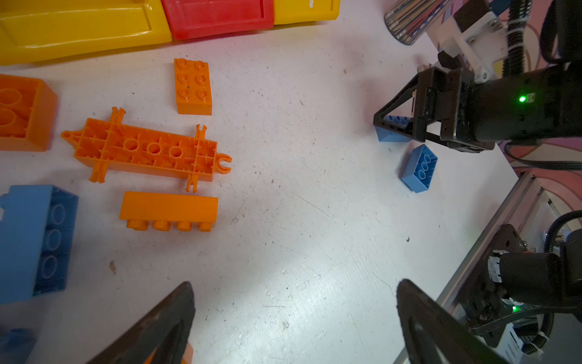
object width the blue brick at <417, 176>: 1.6 inches
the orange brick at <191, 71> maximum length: 2.0 inches
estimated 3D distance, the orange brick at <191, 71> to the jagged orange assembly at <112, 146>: 3.8 inches
